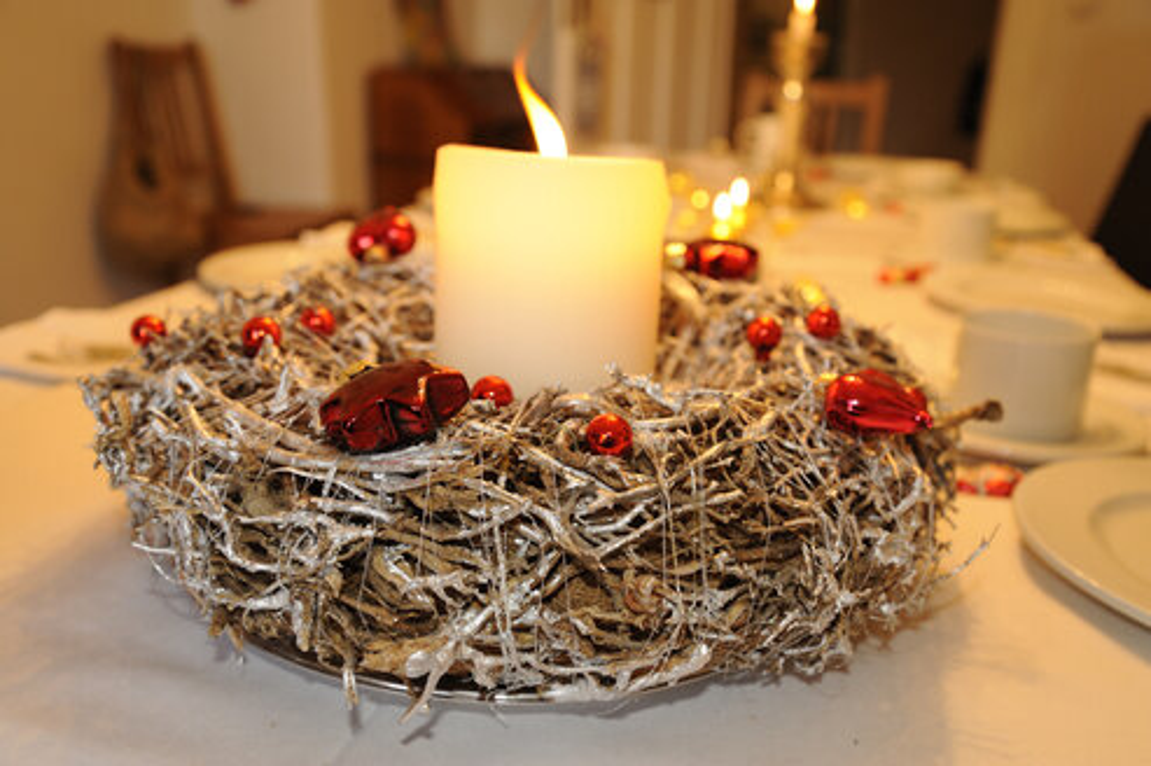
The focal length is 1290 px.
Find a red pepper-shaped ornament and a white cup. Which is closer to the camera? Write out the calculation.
Red pepper-shaped ornament: at (393, 405), depth: about 48.2 cm
White cup: at (1026, 372), depth: about 75.5 cm
Depths: 48.2 < 75.5
Closer to the camera: red pepper-shaped ornament
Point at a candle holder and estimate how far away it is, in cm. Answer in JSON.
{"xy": [792, 115], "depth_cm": 175.4}
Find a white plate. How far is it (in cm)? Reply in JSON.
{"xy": [1089, 444], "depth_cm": 76.4}
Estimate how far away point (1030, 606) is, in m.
0.597
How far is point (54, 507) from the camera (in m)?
0.644
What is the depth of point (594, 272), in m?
0.590
